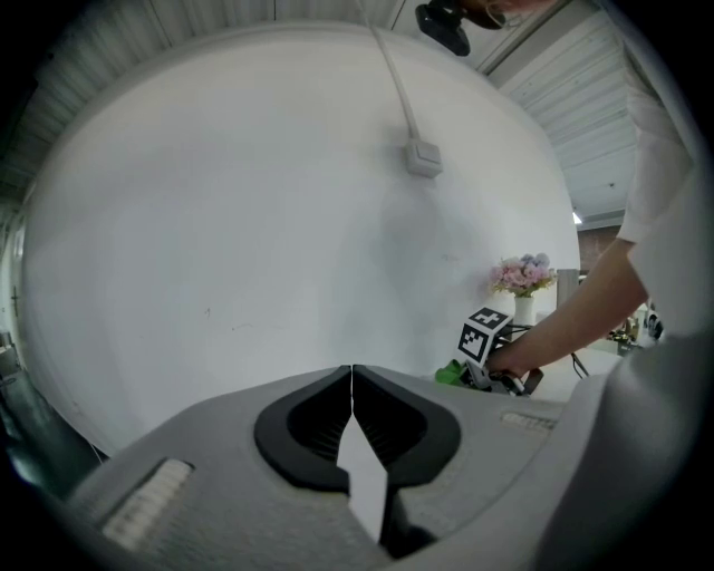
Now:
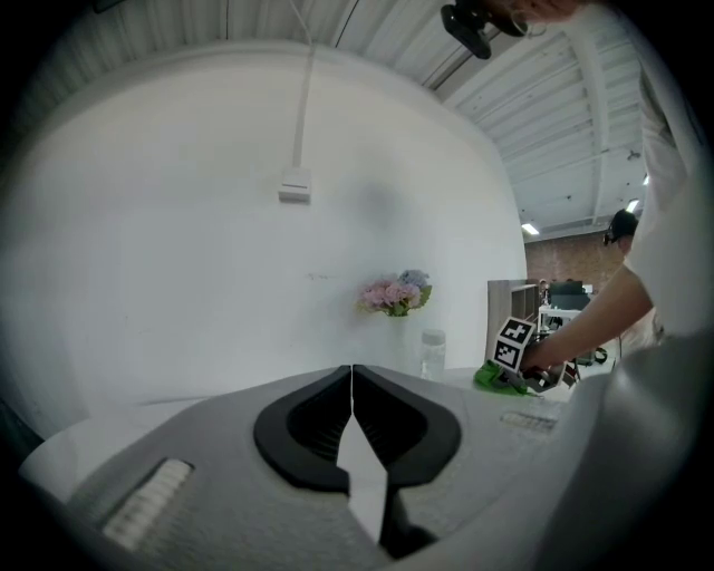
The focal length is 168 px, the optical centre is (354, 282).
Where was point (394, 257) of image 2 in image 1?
[501, 241]
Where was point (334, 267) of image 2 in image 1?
[462, 248]
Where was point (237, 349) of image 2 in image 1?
[373, 340]
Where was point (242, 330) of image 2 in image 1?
[381, 317]
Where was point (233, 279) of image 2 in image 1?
[372, 258]
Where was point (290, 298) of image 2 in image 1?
[429, 280]
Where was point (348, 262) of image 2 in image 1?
[472, 244]
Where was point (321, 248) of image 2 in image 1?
[451, 228]
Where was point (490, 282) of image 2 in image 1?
[559, 271]
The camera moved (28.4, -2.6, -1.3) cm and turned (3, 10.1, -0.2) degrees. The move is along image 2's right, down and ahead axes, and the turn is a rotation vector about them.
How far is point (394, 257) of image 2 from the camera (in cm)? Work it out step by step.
Same point in image 1: (501, 241)
Lens distortion: too large to triangulate
Depth by eye ≈ 57.0 cm
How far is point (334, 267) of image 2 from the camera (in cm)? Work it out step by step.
Same point in image 1: (462, 248)
Lens distortion: too large to triangulate
Depth by eye ≈ 48.6 cm
